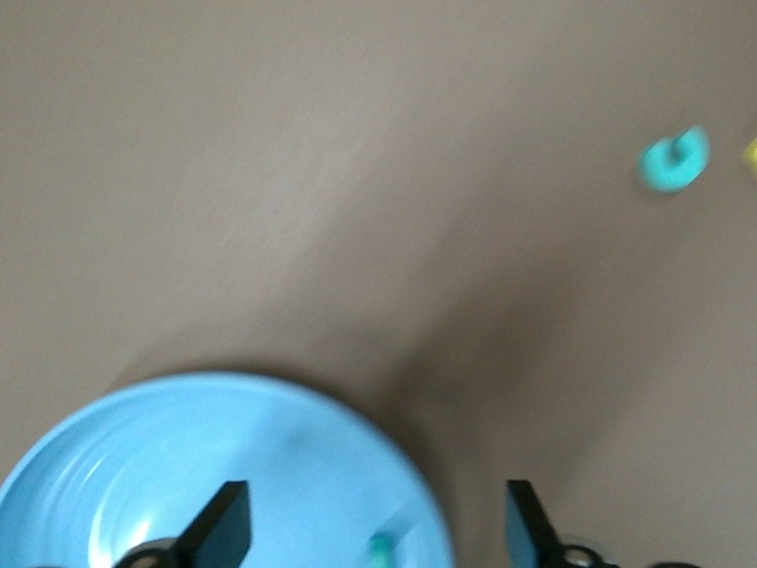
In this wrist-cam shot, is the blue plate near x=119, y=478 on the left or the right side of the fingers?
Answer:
Left.
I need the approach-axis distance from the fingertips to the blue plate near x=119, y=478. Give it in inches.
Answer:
2.0 in.
